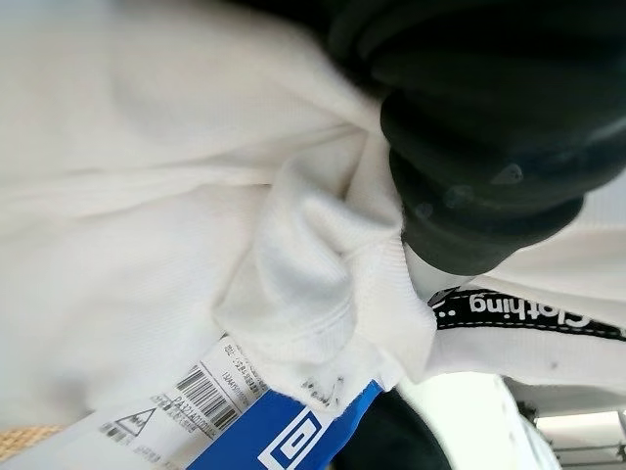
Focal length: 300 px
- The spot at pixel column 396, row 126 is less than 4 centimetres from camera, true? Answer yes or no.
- No.
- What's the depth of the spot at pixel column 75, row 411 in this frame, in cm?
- 12.3 centimetres.
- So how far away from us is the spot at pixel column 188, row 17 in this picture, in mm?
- 77 millimetres.
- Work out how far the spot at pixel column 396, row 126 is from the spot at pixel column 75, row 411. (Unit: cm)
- 15.8 centimetres.
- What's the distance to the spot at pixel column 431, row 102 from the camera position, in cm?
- 7.1 centimetres.
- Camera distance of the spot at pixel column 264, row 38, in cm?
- 7.9 centimetres.
